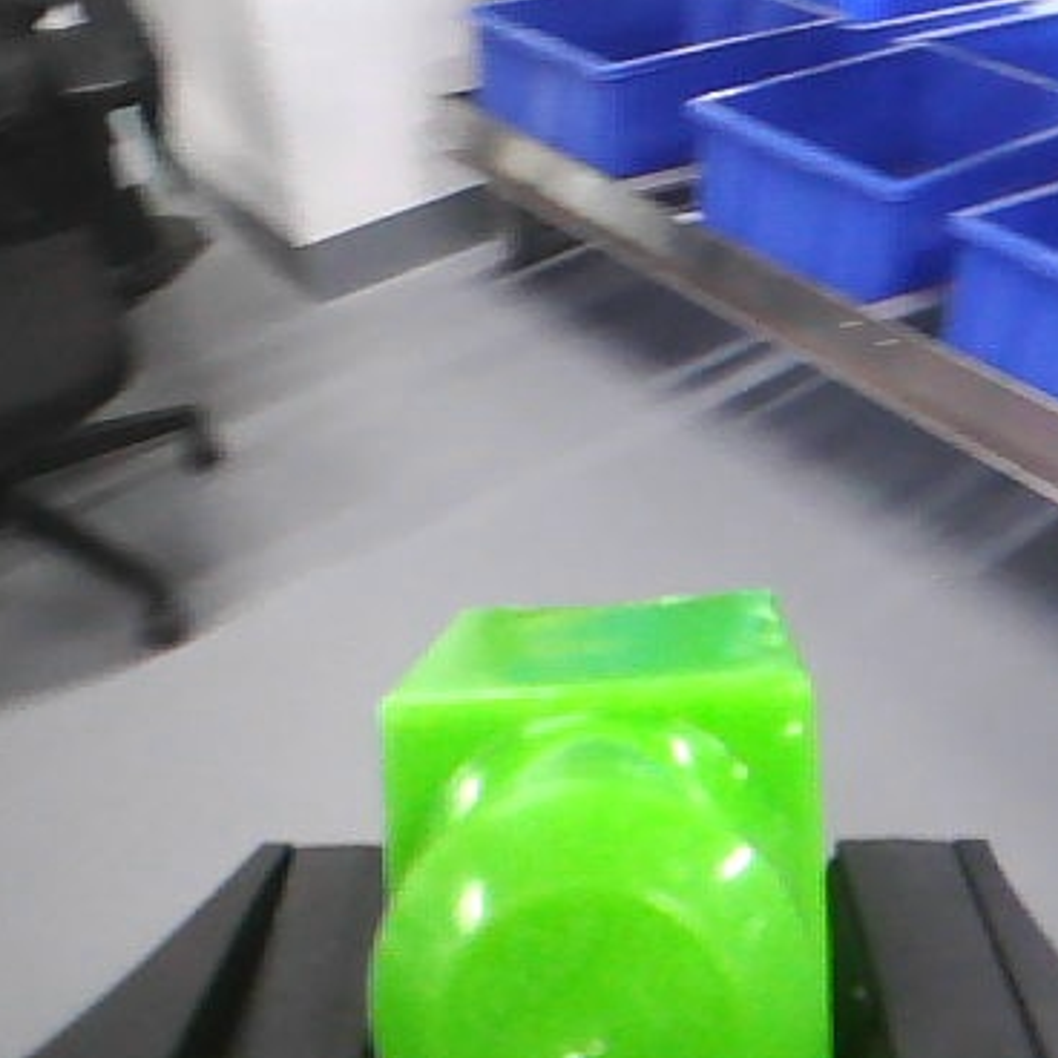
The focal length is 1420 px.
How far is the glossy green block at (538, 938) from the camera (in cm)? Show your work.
True size ≈ 3.0 cm
Endpoints: (375, 938), (829, 938)
Size in the image = 829 − 375 = 454 px
Depth = focal length × true size / size in the image = 1420 × 3.0 / 454 = 9.4 cm
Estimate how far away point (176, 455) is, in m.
2.080
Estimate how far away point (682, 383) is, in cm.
216.7
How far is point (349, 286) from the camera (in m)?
2.419
